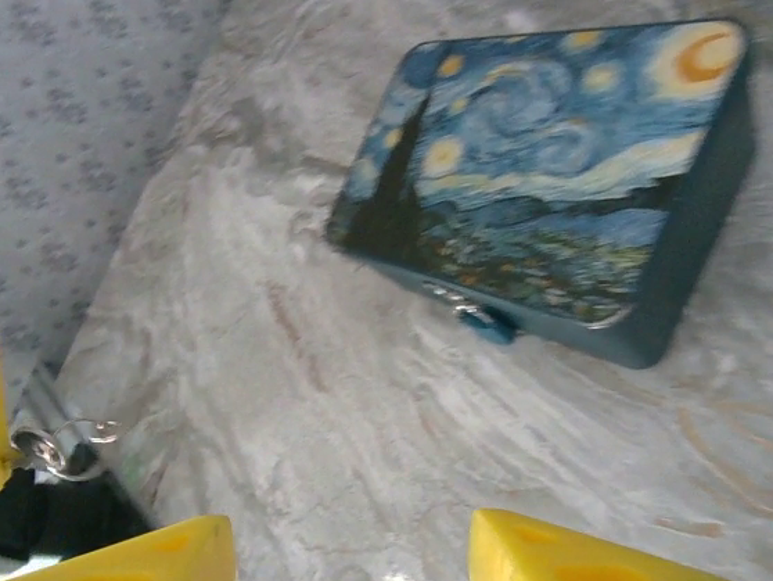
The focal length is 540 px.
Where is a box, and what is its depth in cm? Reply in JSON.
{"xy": [550, 167], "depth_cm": 22.7}
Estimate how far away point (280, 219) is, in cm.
46.4
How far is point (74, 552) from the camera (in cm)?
44.5
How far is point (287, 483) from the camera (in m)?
0.373
